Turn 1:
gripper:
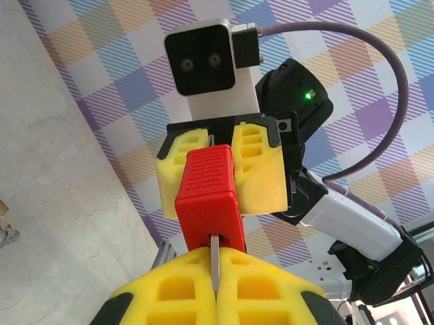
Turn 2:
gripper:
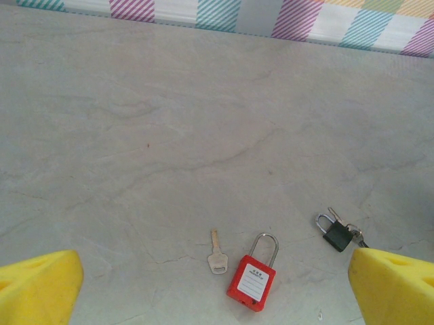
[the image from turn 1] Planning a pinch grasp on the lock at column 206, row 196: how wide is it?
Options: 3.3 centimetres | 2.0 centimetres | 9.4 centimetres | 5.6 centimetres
2.0 centimetres
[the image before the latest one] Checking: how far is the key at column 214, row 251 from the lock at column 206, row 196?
1.7 centimetres
